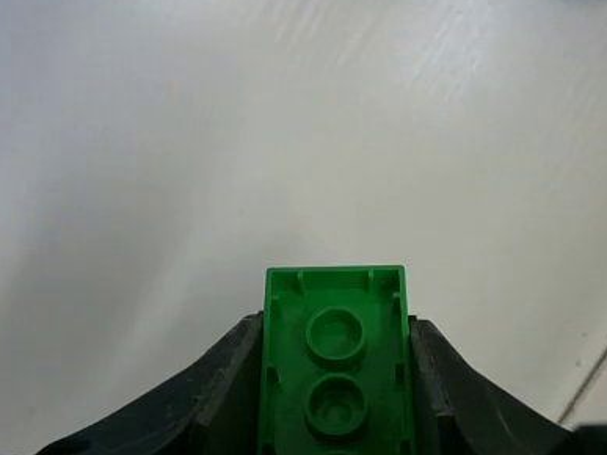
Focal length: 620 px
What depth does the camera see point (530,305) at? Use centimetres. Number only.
27.7
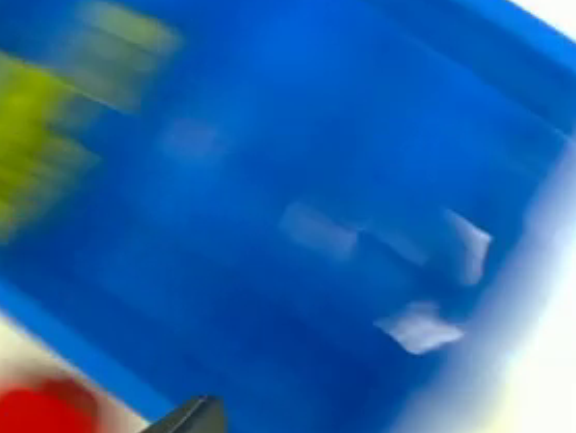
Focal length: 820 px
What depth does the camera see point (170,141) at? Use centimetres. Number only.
39.3
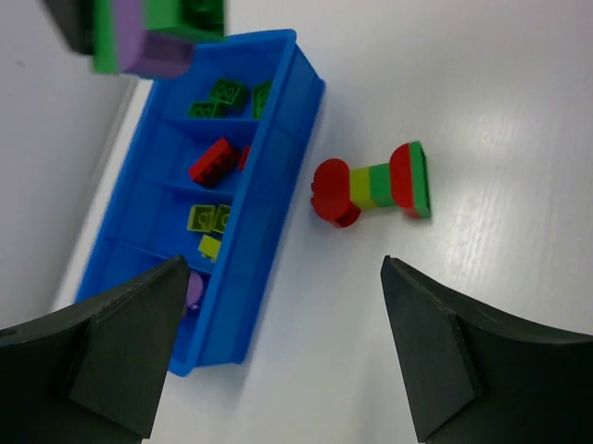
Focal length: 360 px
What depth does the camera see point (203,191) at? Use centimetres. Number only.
38.8
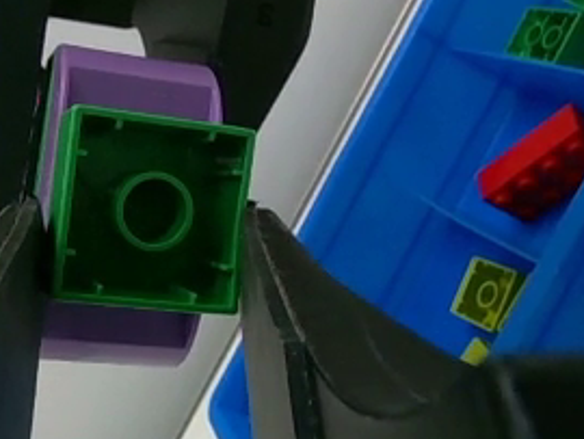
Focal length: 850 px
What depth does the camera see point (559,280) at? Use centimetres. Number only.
32.2
